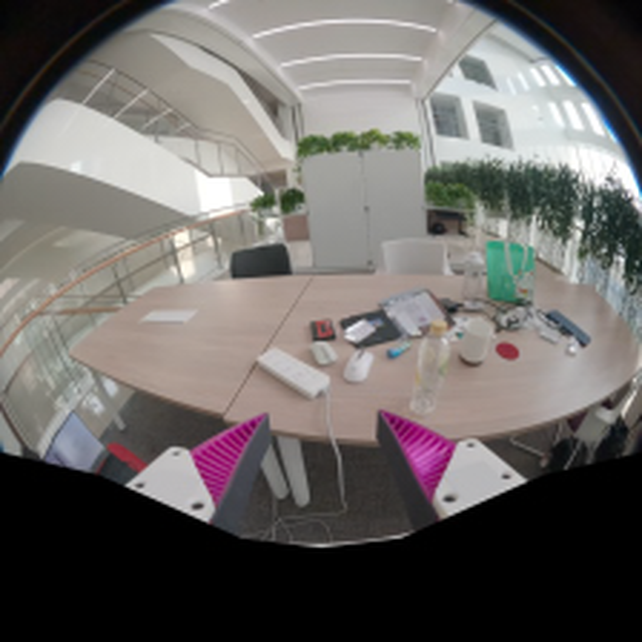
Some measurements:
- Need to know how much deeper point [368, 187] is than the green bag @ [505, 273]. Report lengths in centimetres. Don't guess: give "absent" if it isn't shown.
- About 196cm.
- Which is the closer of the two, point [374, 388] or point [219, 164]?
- Point [374, 388] is closest.
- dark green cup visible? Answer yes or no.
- No.
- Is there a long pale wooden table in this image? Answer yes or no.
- Yes.
